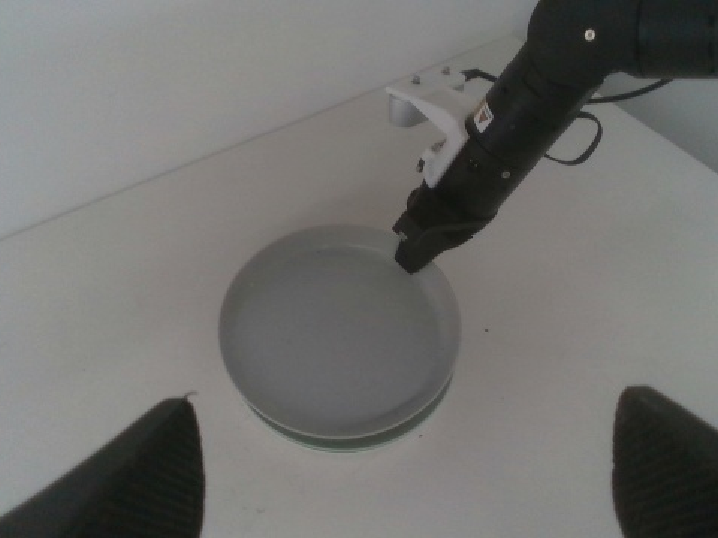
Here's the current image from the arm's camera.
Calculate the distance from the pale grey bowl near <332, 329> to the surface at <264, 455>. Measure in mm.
Roughly 116 millimeters.
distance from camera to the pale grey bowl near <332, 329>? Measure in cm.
Roughly 57.6 centimeters.
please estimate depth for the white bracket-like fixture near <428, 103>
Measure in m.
Roughly 0.465 meters.
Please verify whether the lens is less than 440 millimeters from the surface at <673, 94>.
No.
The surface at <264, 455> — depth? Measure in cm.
Roughly 52.6 centimeters.
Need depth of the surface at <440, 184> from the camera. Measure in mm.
Roughly 471 millimeters.
